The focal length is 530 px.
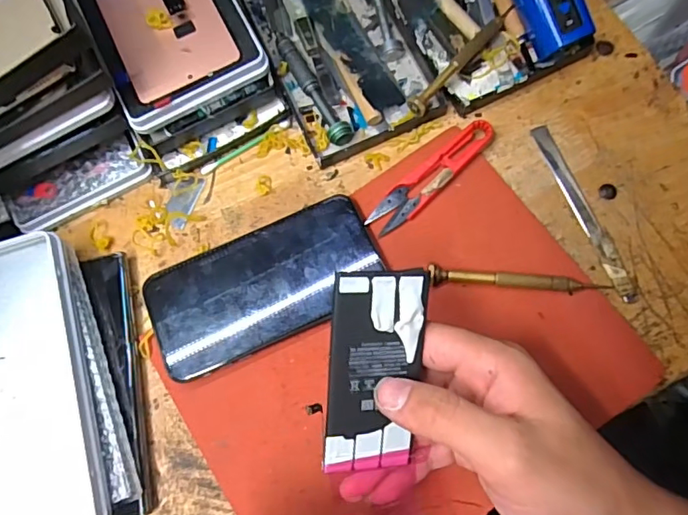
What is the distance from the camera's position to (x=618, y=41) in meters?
0.37

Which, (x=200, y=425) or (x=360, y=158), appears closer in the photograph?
(x=200, y=425)

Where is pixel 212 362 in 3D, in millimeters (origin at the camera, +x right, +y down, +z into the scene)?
(-82, 65, 327)

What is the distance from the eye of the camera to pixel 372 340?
0.24m

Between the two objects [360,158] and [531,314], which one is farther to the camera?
[360,158]

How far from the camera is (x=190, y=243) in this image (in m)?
0.36

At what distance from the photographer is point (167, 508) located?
320 millimetres

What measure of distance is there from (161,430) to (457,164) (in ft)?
0.84

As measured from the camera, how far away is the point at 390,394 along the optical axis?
0.24m

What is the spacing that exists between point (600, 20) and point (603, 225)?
15.1 centimetres

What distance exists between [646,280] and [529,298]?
0.242 ft

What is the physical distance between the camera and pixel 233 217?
14.40 inches

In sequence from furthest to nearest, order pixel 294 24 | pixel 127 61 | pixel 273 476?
pixel 294 24 > pixel 127 61 > pixel 273 476

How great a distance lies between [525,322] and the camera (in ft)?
1.06

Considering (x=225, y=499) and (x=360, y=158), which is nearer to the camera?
(x=225, y=499)

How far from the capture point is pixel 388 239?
344 millimetres

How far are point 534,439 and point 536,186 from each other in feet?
0.62

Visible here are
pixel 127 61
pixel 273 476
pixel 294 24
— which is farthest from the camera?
pixel 294 24

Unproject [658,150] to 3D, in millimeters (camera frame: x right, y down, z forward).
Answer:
(206, -70, 346)

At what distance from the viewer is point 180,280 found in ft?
1.10

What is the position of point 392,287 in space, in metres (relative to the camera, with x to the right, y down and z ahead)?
(0.022, 0.013, 0.236)

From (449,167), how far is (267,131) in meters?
0.13

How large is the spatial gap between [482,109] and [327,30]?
0.12 m
